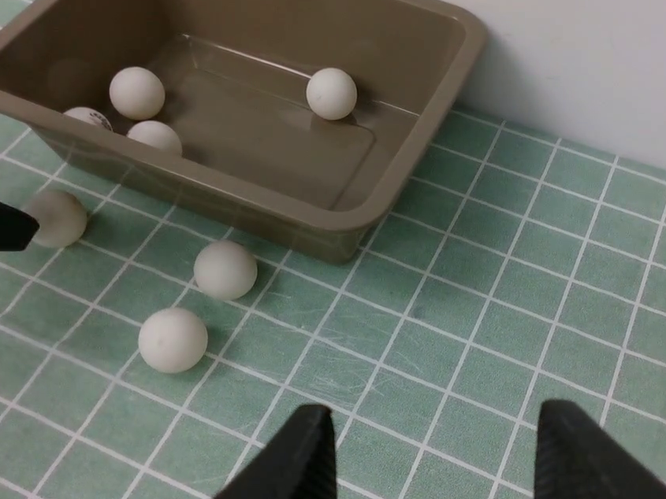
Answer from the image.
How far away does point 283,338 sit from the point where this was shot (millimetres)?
476 mm
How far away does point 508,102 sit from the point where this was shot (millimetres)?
578 mm
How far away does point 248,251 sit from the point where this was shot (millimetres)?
488 mm
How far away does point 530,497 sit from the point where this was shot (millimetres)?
406 mm
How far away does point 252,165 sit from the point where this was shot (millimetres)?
565 mm
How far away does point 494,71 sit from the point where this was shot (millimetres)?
561 mm
